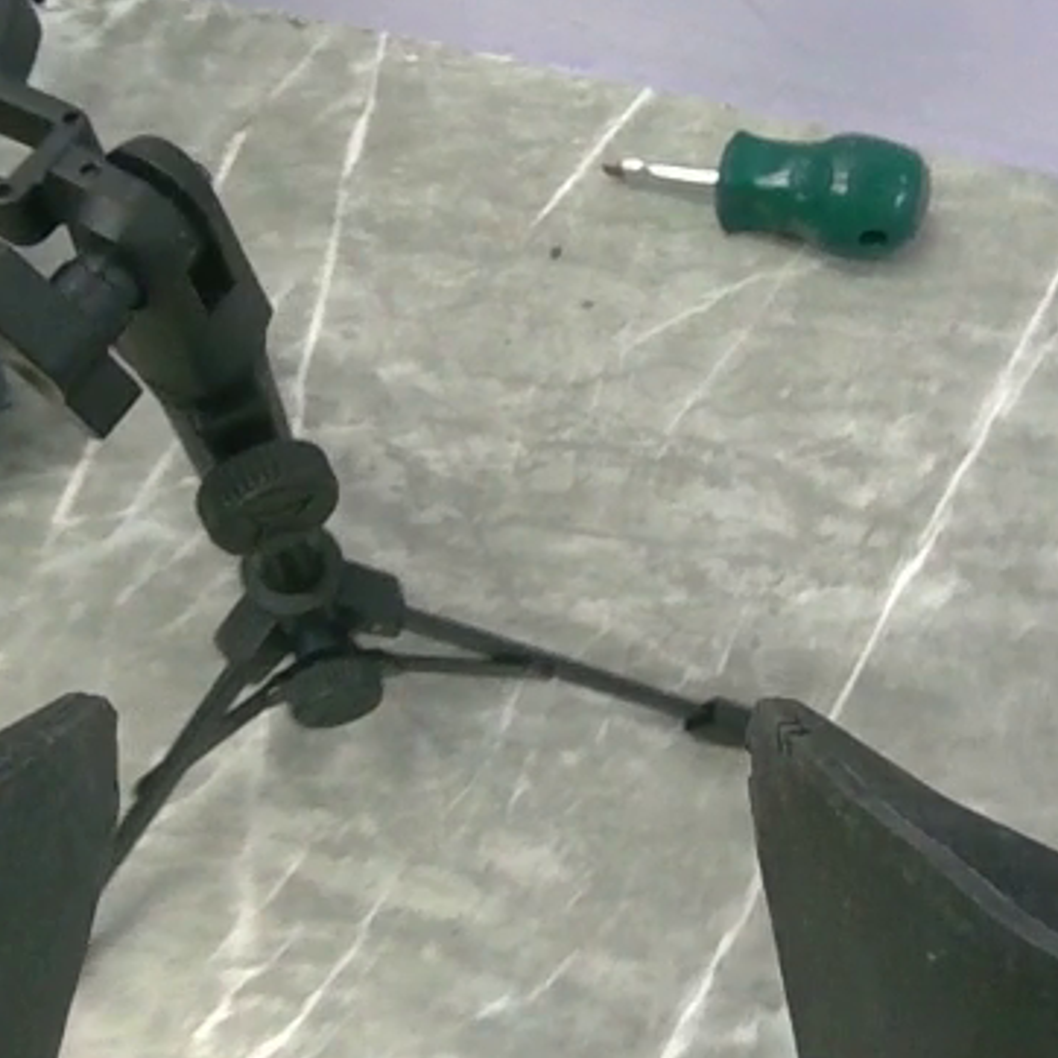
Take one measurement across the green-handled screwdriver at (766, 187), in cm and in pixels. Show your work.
Real span: about 2.7 cm
Endpoints: (765, 233), (768, 139)
Span in the image = sqrt((768 - 765)^2 + (233 - 139)^2) = 94 px
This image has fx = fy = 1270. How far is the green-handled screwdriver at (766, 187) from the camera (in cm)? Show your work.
Depth = focal length * real span / span in the image = 1270 * 2.7 / 94 = 36.5 cm
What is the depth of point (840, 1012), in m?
0.110
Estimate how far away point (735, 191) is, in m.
0.379
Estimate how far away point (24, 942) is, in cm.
11.9
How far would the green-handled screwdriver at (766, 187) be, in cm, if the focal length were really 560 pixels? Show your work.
Depth = focal length * real span / span in the image = 560 * 2.7 / 94 = 16.1 cm
